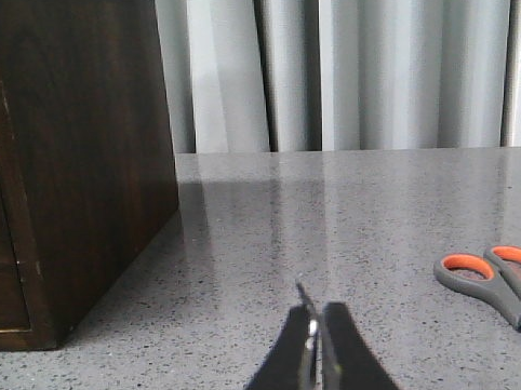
Only counting the approach direction, the grey-and-orange-handled scissors @ (506, 284) is forward of the fingertip plane by 0.20 m.
The lateral offset of the grey-and-orange-handled scissors @ (506, 284) from the gripper fingertips is 0.12 m to the right.
